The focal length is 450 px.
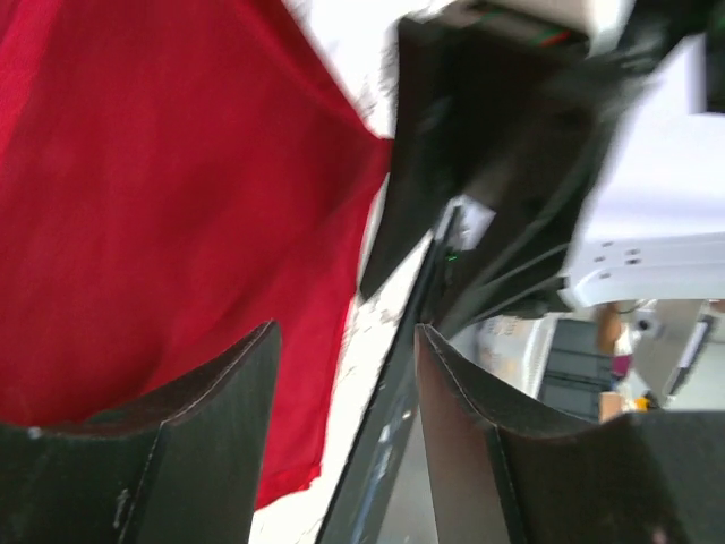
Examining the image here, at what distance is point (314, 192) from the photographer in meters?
0.25

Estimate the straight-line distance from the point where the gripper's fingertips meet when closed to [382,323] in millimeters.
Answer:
236

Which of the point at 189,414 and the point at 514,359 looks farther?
the point at 514,359

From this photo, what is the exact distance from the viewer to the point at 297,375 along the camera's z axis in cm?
25.7

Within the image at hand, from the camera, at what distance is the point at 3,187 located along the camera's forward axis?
0.363ft

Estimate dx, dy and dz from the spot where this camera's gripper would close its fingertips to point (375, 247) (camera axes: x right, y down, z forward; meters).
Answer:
(0.011, -0.032, 0.051)

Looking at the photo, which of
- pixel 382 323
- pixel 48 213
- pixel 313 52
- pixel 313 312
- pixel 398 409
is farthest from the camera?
pixel 398 409

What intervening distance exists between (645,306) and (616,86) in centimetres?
93.4

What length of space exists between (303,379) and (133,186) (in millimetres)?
154

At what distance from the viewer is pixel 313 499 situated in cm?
29.9

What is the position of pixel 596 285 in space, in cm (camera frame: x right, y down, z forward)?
(23.0, 0.8, 44.0)

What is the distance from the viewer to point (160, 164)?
154 mm

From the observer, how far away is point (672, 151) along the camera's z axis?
619 mm

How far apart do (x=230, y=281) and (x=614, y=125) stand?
0.513 ft

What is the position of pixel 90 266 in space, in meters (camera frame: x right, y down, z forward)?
(-0.084, -0.003, 0.134)

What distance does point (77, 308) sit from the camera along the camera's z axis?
131mm

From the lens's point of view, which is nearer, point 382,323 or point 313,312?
point 313,312

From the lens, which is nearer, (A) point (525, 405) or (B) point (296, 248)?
(A) point (525, 405)

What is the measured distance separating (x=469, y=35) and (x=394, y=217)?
0.241 feet

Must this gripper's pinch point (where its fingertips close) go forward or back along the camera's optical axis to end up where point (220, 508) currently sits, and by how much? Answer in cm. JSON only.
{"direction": "back", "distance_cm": 6.2}

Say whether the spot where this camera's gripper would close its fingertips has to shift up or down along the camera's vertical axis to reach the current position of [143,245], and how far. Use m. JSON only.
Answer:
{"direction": "up", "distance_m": 0.030}

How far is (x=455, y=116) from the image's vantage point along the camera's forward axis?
184 millimetres

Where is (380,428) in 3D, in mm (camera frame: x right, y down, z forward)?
(13, 140, 410)

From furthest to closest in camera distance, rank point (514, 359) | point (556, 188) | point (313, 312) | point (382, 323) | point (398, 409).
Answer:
point (514, 359) → point (398, 409) → point (382, 323) → point (313, 312) → point (556, 188)

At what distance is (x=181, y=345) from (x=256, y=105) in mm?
109

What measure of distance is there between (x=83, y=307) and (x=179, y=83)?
84 mm

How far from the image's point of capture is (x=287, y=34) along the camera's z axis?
0.21m
